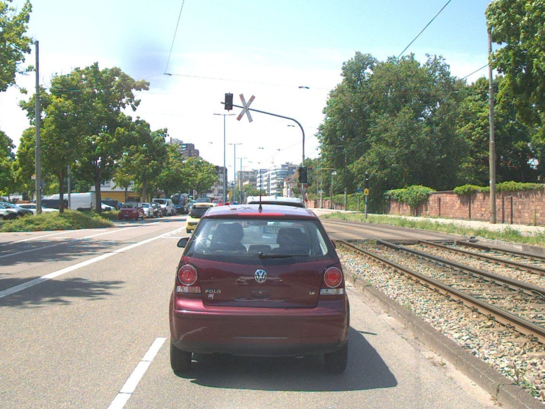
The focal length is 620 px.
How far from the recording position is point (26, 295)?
32.4ft

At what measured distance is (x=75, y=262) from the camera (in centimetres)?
1518

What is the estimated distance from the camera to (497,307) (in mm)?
9481

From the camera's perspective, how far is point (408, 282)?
12221 mm

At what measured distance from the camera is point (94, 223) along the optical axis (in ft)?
129

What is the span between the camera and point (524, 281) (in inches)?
493

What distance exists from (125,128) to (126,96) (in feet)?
20.2

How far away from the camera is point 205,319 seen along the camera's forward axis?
5.12 metres

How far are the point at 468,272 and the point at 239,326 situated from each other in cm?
1021

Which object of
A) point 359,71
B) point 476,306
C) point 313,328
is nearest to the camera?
point 313,328

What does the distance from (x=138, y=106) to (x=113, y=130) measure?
306 cm

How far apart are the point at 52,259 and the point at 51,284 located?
18.3ft

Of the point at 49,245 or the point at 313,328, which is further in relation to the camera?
the point at 49,245

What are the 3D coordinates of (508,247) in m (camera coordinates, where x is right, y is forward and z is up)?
(7.90, 20.94, -1.38)

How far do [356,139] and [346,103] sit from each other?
13.6 ft

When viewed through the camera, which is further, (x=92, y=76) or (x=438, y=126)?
(x=438, y=126)

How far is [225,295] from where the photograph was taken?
5.18 metres

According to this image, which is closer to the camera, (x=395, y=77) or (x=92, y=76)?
(x=92, y=76)

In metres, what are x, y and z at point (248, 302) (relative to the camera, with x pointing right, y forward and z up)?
(-0.20, 5.15, -0.78)

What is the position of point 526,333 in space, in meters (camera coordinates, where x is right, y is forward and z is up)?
(3.12, 7.70, -1.51)

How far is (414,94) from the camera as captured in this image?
69260 mm

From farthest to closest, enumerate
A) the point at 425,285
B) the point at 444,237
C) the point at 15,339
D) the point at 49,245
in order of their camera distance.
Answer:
1. the point at 444,237
2. the point at 49,245
3. the point at 425,285
4. the point at 15,339

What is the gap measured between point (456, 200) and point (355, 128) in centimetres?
2911
